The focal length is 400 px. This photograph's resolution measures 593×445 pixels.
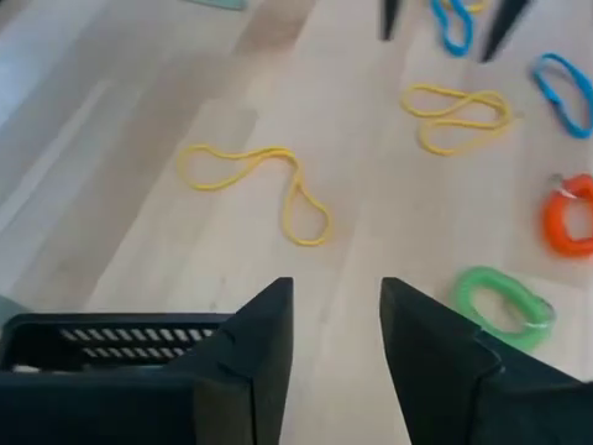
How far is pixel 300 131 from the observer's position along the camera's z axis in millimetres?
295

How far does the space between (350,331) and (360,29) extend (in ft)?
0.850

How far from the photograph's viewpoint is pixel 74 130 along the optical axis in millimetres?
303

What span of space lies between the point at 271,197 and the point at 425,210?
0.102m

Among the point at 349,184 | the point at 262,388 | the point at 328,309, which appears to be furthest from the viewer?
the point at 349,184

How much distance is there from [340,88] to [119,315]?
9.01 inches

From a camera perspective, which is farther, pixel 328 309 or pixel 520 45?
pixel 520 45

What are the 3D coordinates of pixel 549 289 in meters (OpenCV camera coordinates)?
(0.149, 0.040, 0.233)

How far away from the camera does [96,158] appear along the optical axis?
29.0cm

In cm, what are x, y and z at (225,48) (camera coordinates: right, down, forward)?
(-6.0, -14.7, 33.9)

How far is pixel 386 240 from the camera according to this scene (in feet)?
0.825

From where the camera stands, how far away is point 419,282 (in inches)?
9.37

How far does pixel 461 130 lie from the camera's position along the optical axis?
0.952ft

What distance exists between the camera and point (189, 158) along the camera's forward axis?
0.941ft

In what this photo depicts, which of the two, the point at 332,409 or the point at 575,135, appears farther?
the point at 575,135

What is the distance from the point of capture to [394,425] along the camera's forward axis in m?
0.203

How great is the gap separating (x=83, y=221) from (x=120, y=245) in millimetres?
34

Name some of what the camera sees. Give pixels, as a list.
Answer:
- black mesh tray (85, 336)
